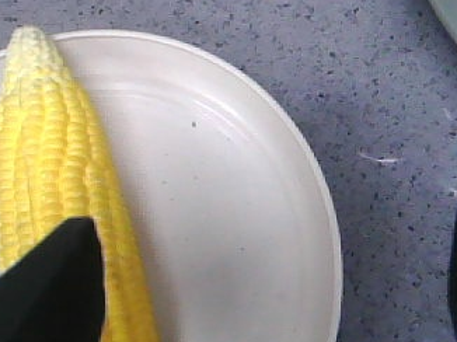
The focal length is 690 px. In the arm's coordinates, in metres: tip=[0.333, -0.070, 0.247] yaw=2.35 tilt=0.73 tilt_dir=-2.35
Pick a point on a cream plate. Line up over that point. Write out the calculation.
Cream plate: at (224, 187)
Spot straight below the gripper: (270, 304)
Offset right in the image ≈ -0.019 m
Offset up in the image ≈ 0.046 m
Image right, in the arm's axes = (cos(yaw), sin(yaw)) = (cos(2.35), sin(2.35)) = (-0.703, 0.711)
Image up, in the arm's axes = (-sin(yaw), cos(yaw)) = (-0.711, -0.703)
Move = offset right * image right + offset up * image up = -0.019 * (-0.703, 0.711) + 0.046 * (-0.711, -0.703) = (-0.019, -0.046) m
New position = tip + move = (0.333, -0.070) + (-0.019, -0.046) = (0.314, -0.116) m
Distance to move = sqrt((-0.019)^2 + (-0.046)^2) = 0.050 m
Lined up to begin with (within 0.02 m)? 0.050 >= 0.02, so no
